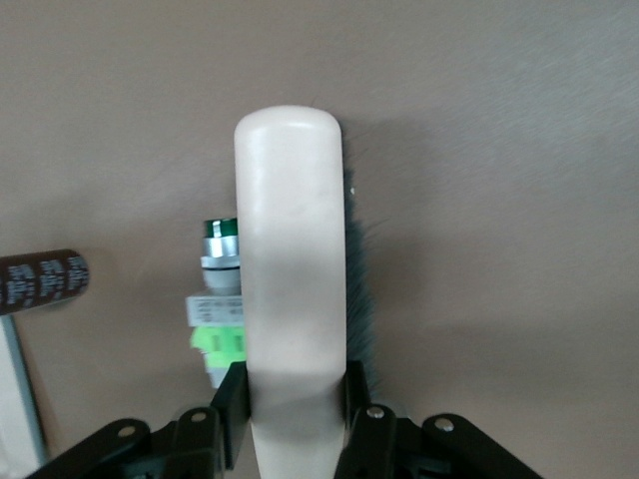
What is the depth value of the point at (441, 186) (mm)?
160 mm
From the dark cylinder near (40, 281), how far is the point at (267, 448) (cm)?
13.5 cm
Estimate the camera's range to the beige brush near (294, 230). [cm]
12.6 cm
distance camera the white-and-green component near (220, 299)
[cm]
16.1 cm
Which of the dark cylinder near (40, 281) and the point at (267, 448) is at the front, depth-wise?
the point at (267, 448)
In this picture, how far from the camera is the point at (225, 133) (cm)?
18.1 cm
